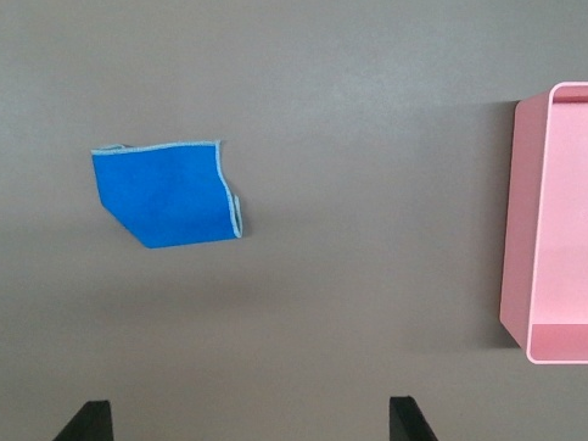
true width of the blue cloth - 17 centimetres
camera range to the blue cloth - 62 centimetres
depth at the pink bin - 58 centimetres
